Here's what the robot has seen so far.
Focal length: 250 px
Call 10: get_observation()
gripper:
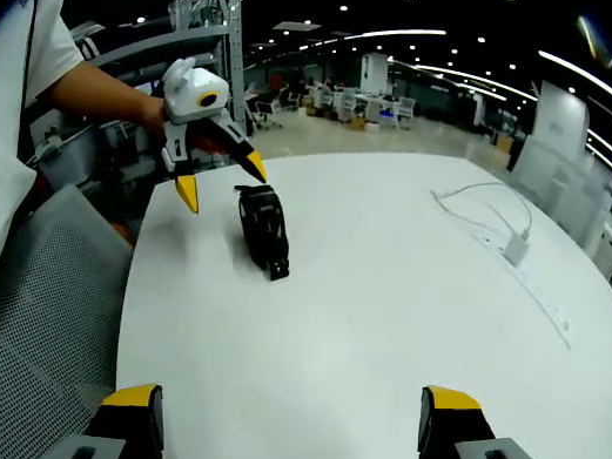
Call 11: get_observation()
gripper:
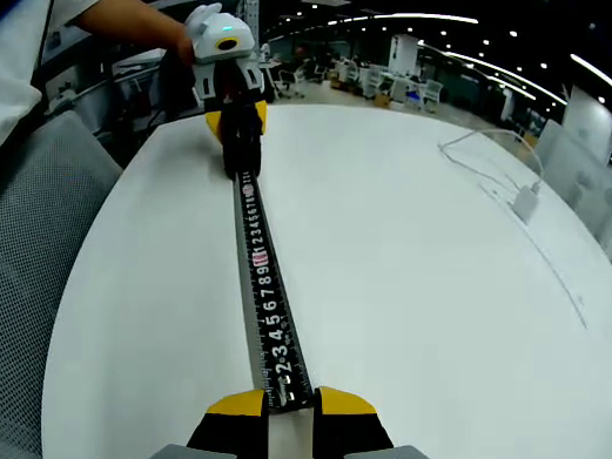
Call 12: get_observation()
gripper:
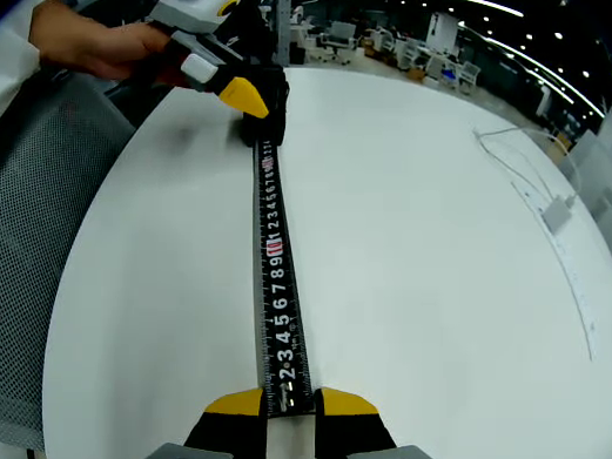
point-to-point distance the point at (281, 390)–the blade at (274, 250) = 89 mm
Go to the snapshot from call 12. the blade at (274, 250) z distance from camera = 162 mm
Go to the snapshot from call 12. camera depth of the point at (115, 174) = 218 mm
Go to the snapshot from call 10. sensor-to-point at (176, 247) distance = 326 mm
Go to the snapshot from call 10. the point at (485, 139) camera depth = 4173 mm
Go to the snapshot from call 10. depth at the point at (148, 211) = 421 mm
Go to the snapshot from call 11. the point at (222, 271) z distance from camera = 178 mm
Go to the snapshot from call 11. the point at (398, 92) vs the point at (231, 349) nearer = The point at (231, 349)
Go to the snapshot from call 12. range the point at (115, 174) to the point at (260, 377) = 261 mm
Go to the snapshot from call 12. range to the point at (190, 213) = 188 mm
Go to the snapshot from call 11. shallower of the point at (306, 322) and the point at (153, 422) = The point at (153, 422)
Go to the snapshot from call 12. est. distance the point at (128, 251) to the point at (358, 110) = 347 mm
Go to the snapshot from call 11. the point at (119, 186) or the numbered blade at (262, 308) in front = The numbered blade at (262, 308)
